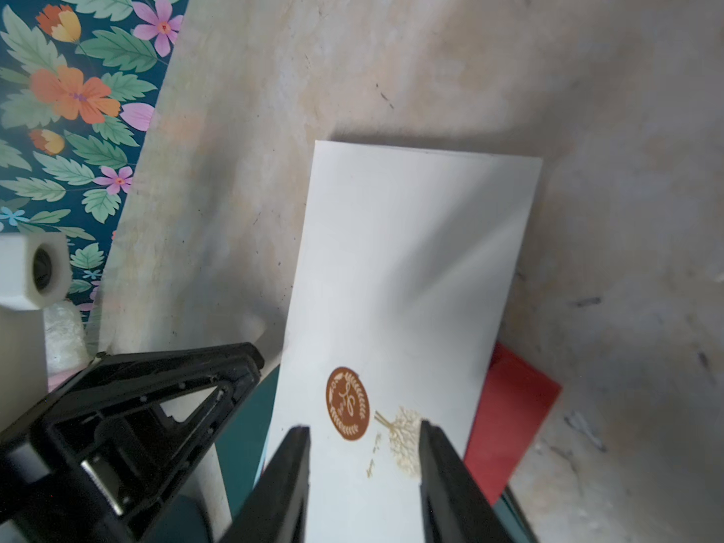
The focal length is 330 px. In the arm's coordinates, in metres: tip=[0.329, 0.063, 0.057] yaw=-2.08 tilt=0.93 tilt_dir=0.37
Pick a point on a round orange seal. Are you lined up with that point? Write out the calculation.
Round orange seal: at (347, 402)
Going straight down, the gripper lands at: (431, 409)
Offset right in the picture ≈ -0.042 m
Offset up in the picture ≈ -0.006 m (measured in the arm's xy plane; from this camera angle, the point appears above the landing spot)
Picture right, in the arm's axes = (cos(yaw), sin(yaw)) = (cos(-2.08), sin(-2.08)) = (-0.487, -0.873)
Picture up, in the arm's axes = (-sin(yaw), cos(yaw)) = (0.873, -0.487)
Move = offset right × picture right + offset up × picture up = -0.042 × (-0.487, -0.873) + (-0.006) × (0.873, -0.487) = (0.015, 0.040) m
New position = tip + move = (0.329, 0.063) + (0.015, 0.040) = (0.344, 0.103) m
Length of the move = √(0.015² + 0.040²) = 0.043 m
Lined up (within 0.02 m)? 0.043 ≥ 0.02, so no
